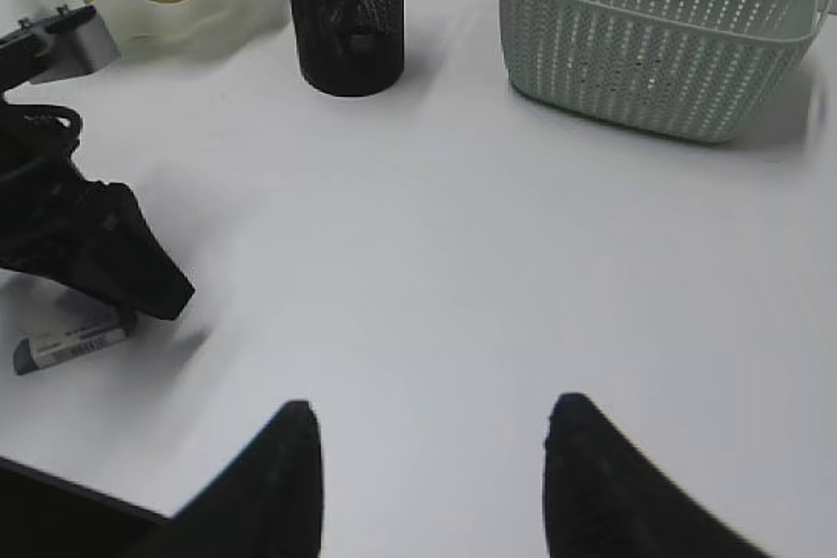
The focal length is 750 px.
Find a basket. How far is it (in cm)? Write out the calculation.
Pixel: (676, 48)
Opposite edges: (504, 51), (805, 51)
Size in the image = 805 - 504 = 301 px
Real size ≈ 18.2 cm
Distance = focal length × real size / size in the image = 750 × 18.2 / 301 = 45.3 cm
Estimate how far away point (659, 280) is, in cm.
43.4
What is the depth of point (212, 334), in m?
0.401
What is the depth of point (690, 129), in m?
0.496
